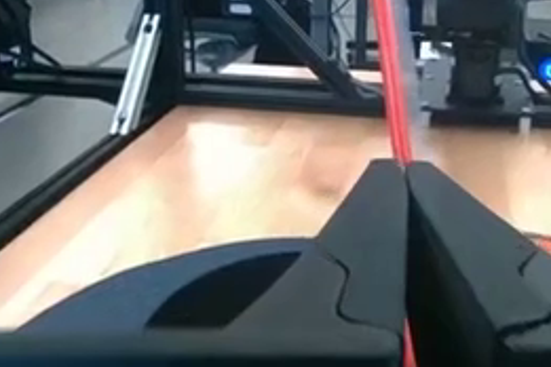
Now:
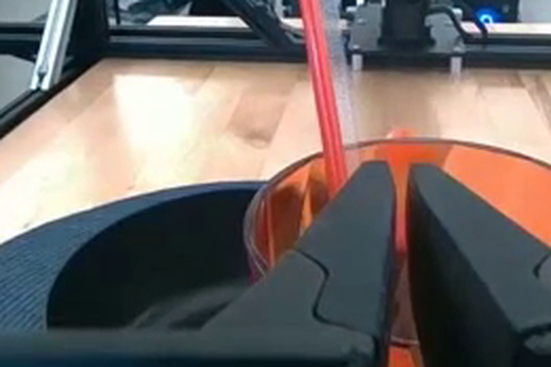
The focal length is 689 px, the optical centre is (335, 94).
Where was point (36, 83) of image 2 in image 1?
[116, 128]
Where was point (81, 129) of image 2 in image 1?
[157, 176]
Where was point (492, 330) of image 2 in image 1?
on the gripper
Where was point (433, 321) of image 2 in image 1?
on the gripper
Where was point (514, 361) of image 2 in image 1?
on the gripper
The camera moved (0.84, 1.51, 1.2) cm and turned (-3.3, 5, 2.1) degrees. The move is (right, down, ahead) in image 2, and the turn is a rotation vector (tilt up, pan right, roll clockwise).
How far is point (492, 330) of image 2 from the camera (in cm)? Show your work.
Same point in image 1: it moves with the camera, so can't triangulate
Depth ≈ 6.7 cm
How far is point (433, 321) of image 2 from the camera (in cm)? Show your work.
Same point in image 1: it moves with the camera, so can't triangulate
Depth ≈ 8.8 cm
